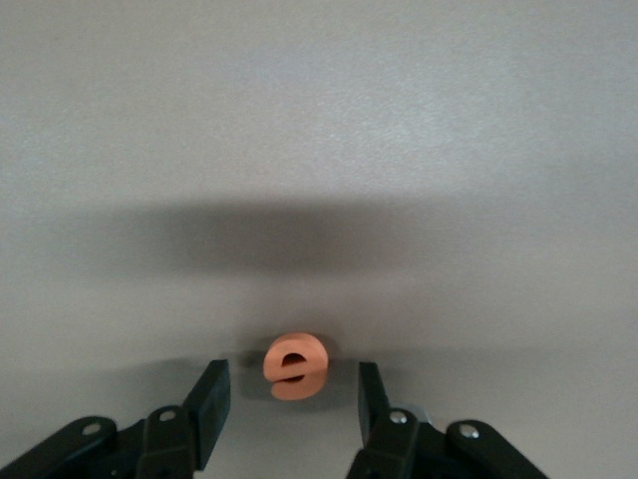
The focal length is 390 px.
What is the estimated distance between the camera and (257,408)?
0.164 meters

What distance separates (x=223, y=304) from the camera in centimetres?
15.8

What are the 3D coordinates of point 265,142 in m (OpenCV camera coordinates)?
(-0.021, -0.038, 0.148)

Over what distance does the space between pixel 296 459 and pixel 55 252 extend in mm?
134

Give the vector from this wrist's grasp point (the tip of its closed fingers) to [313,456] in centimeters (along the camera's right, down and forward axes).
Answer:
(0.7, 3.3, 0.2)

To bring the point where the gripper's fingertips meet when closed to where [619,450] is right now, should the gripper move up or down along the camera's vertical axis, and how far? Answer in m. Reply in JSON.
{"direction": "down", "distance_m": 0.026}

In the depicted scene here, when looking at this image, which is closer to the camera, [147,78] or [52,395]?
[147,78]

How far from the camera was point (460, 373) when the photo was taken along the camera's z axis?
157 millimetres

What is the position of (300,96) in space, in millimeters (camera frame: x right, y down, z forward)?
(-8, -54, 145)

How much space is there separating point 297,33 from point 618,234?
14.3 cm

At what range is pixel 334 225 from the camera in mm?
151

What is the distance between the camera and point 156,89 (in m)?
0.147

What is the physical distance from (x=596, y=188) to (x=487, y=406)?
9.6 centimetres

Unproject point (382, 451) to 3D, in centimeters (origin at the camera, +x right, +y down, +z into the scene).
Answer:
(1.5, 5.2, 9.5)

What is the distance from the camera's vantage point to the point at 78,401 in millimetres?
168

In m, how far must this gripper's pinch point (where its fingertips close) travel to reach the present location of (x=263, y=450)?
0.034

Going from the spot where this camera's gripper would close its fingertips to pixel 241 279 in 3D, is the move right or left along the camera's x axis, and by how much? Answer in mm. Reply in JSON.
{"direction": "left", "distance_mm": 21}

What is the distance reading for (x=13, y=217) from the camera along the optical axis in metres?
0.157

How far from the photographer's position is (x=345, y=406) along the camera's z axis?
0.530 ft

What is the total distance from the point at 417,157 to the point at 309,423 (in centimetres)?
11.8

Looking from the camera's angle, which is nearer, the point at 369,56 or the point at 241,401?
the point at 369,56

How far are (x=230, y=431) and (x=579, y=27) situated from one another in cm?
20.8

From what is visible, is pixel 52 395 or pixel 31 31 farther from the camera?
pixel 52 395

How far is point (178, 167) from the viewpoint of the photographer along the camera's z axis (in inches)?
5.93

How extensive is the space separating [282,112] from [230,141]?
2.3 centimetres
